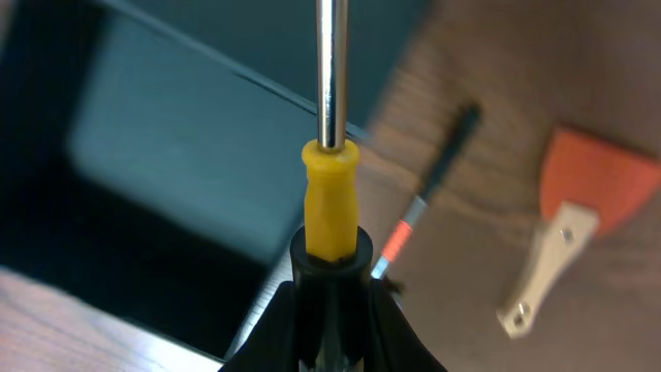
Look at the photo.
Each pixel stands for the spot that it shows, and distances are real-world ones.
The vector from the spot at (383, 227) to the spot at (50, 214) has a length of 27.4 cm.
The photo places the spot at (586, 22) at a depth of 25.3 cm.
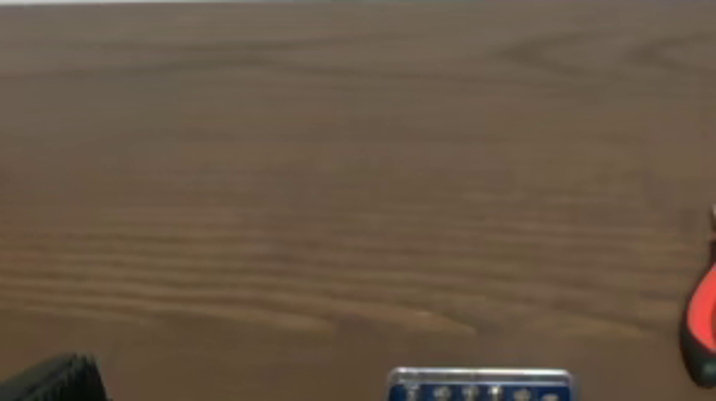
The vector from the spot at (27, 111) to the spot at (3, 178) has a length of 8.2 cm.
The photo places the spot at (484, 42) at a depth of 54.2 cm.
